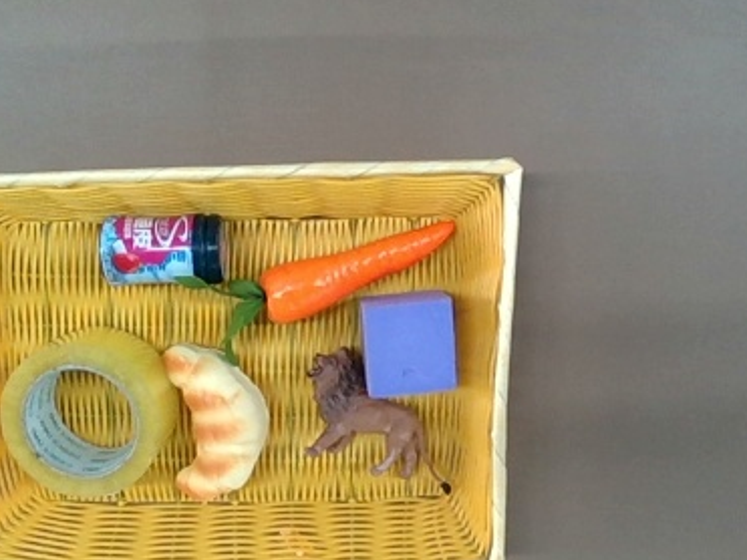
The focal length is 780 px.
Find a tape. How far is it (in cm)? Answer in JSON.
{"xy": [73, 466], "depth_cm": 54.7}
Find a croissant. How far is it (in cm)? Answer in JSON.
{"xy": [230, 411], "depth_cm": 53.9}
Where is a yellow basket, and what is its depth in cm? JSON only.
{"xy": [11, 281], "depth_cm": 56.4}
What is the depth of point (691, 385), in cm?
58.3
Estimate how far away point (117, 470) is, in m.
0.535
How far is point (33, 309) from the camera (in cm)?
57.0
